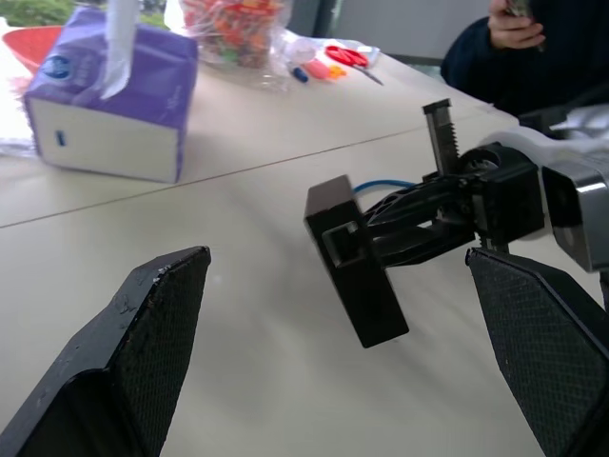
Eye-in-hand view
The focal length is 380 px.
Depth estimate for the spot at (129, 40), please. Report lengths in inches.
9.6 in

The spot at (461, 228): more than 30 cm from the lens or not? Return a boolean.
False

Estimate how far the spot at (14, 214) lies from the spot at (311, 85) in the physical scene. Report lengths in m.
0.410 m

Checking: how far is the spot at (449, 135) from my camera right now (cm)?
19.9 cm

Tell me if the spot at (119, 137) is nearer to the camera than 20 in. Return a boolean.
True

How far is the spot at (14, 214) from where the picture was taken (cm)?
22.6 cm

